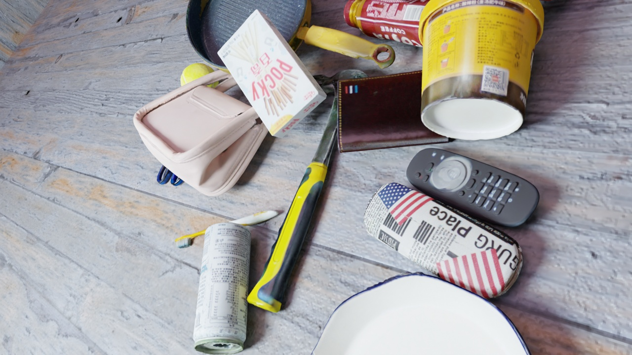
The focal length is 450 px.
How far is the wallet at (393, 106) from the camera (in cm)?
51.5
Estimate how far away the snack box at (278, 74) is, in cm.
60.5
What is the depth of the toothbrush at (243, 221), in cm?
62.0
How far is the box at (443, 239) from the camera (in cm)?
42.7
